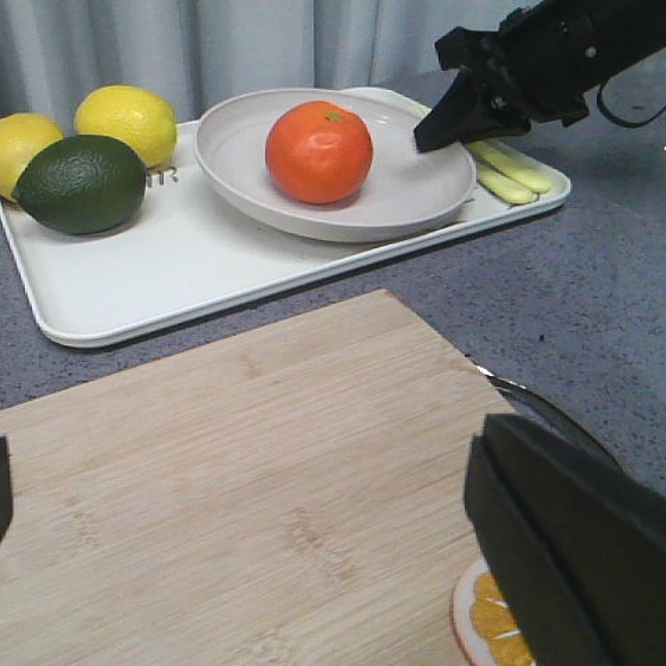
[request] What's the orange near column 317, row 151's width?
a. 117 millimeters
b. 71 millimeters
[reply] b
